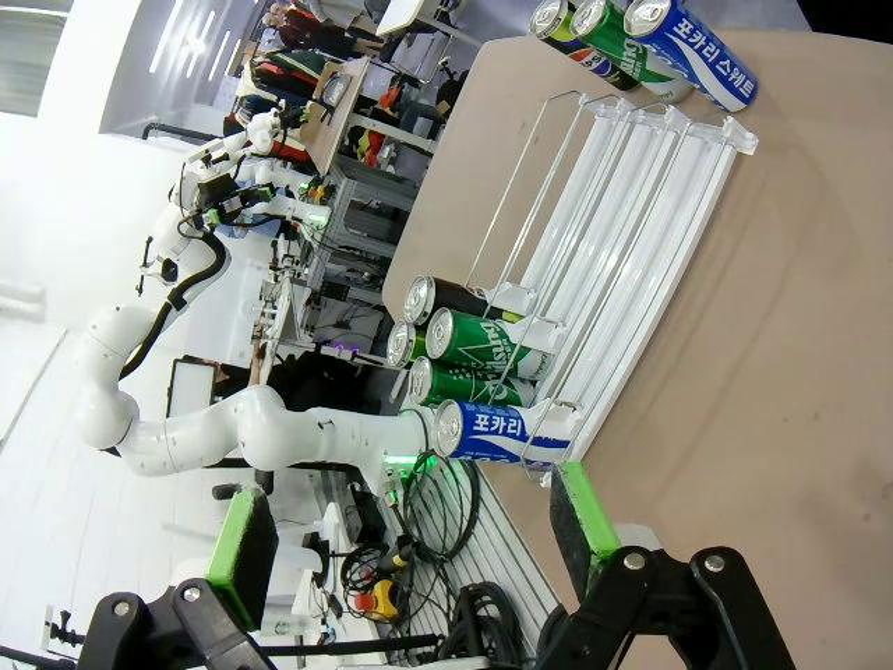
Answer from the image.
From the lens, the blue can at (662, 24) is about 0.31m away.
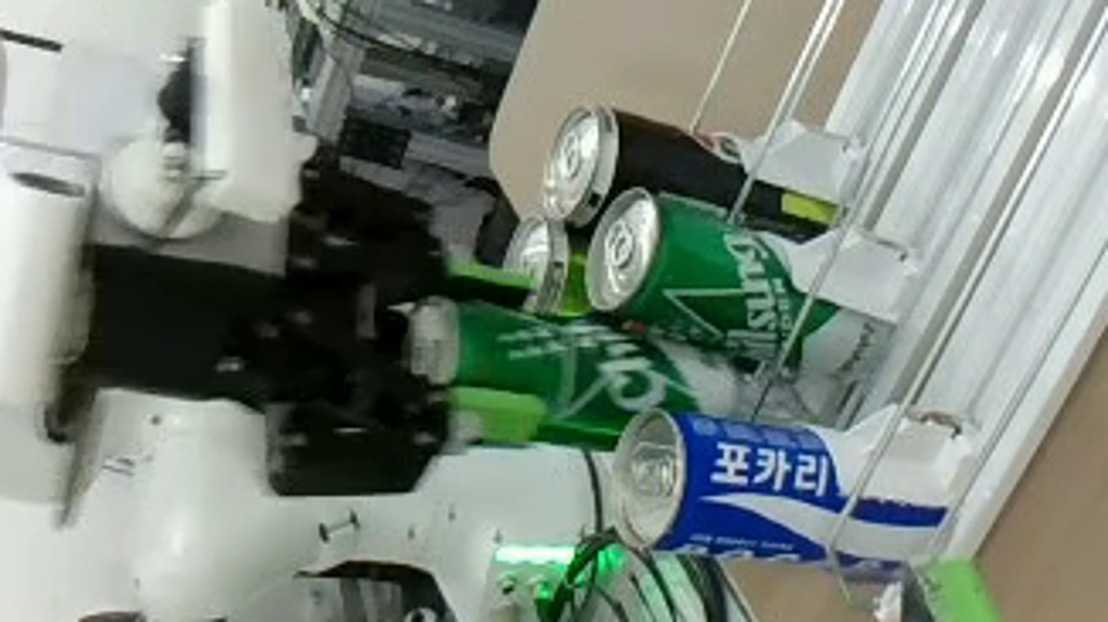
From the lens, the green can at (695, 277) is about 0.49m away.
